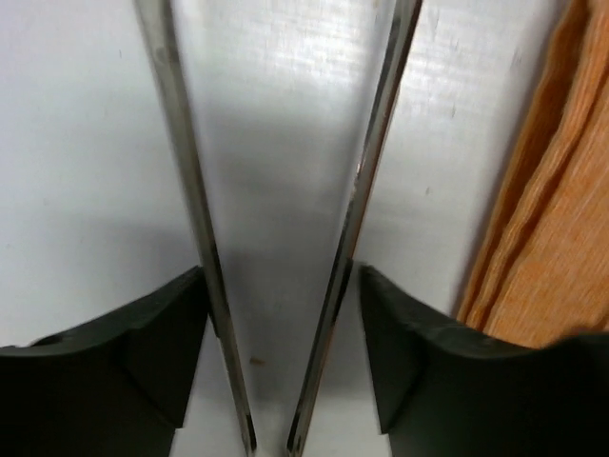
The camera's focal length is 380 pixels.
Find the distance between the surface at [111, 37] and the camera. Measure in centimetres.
It's roughly 12.5 cm from the lens.
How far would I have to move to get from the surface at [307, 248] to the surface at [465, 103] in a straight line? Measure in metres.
The distance is about 0.077 m.
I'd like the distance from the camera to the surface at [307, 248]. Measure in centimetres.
Close to 14.7 cm.
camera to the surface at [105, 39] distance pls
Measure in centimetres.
Around 12.5 cm.
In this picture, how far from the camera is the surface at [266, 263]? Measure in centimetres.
Somewhere near 14.9 cm.
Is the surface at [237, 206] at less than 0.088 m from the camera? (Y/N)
N
